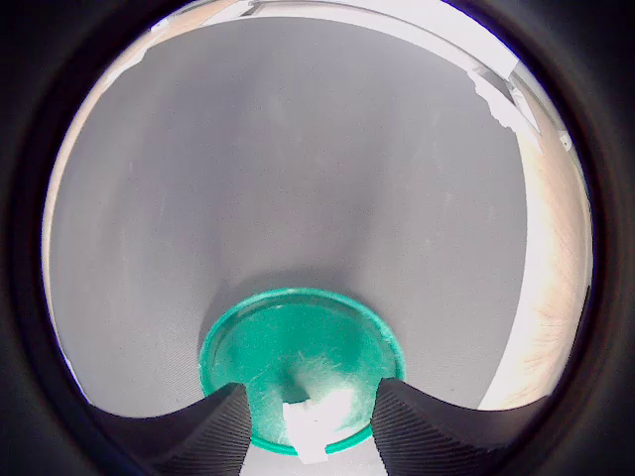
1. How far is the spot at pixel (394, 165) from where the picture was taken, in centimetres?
11.4 cm
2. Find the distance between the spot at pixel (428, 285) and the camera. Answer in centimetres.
11.2 cm
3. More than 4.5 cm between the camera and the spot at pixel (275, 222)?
yes
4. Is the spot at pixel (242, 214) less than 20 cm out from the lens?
yes
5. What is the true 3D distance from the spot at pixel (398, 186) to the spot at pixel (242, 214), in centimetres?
6.5 cm
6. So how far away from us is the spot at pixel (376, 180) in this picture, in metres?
0.113 m
